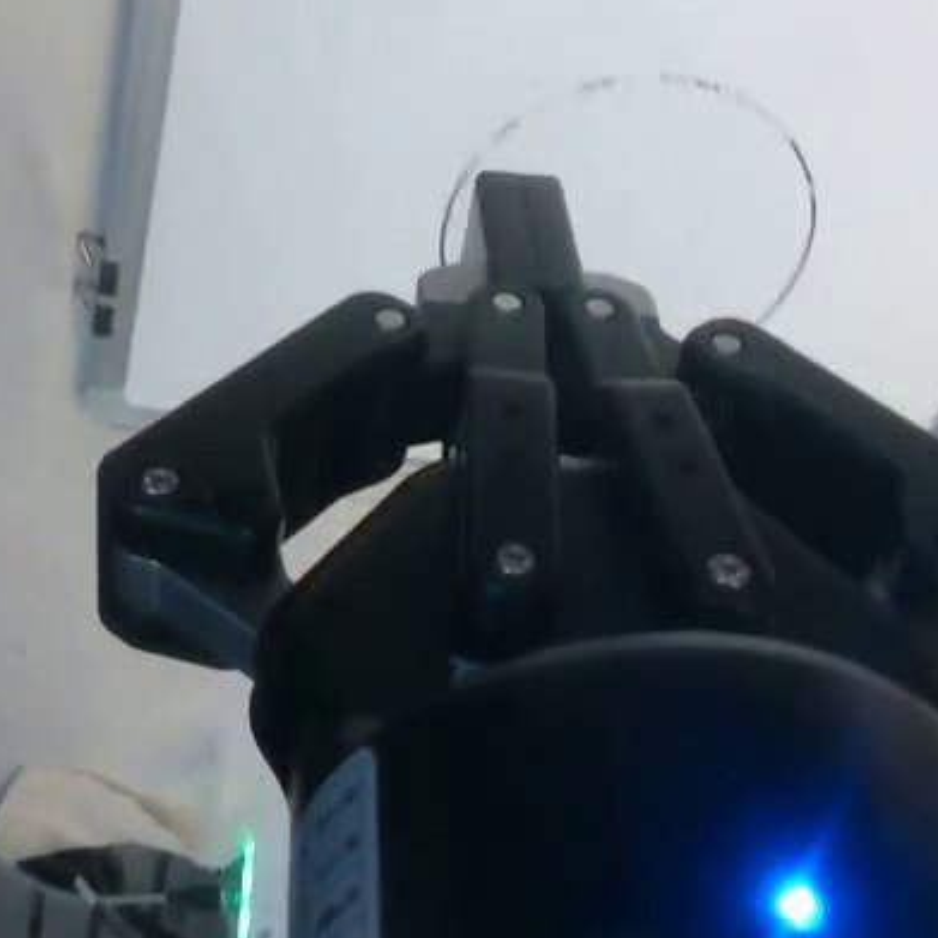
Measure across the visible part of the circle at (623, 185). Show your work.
Actual span ≈ 14.3 cm
Edge pixels: (485, 143), (811, 244)
Span in pixels = sqrt((811 - 485)^2 + (244 - 143)^2) = 341 px
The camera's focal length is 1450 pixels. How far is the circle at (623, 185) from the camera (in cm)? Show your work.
Distance = focal length * actual span / span in pixels = 1450 * 14.3 / 341 = 60.8 cm
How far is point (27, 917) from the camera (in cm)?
102.4
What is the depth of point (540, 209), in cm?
21.5
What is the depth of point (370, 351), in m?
0.184
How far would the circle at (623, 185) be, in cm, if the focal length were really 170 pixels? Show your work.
Distance = focal length * actual span / span in pixels = 170 * 14.3 / 341 = 7.1 cm
